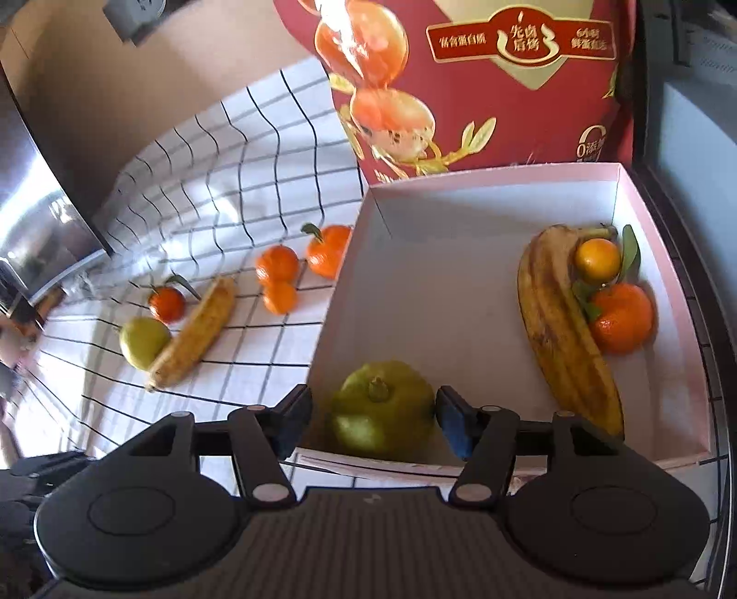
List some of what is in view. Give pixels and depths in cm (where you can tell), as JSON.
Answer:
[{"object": "banana", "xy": [562, 332], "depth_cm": 16.7}, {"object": "metal appliance", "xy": [32, 221]}, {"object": "pink box", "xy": [643, 223], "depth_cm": 15.5}, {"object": "green pear", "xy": [383, 406], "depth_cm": 12.8}]

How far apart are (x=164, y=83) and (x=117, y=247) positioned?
33.5 cm

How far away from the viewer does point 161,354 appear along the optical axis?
0.990ft

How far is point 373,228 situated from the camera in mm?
249

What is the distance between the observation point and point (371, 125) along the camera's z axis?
247mm

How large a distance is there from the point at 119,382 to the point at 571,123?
0.543 m

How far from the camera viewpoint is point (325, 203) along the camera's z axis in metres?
0.360

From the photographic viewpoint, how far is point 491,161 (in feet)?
0.711

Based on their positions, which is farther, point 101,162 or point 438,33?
point 101,162

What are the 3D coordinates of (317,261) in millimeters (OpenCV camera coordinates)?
(-47, -42, 287)

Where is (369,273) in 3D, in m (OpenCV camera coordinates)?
(-0.003, -0.026, 0.238)

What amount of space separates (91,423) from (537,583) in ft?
1.669

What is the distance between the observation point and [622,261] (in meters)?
0.181

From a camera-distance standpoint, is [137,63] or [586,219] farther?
[137,63]

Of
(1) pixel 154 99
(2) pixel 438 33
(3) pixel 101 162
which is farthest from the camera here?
(3) pixel 101 162

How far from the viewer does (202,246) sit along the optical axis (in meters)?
0.398

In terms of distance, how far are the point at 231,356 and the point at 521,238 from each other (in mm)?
271

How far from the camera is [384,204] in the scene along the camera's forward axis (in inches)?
10.02
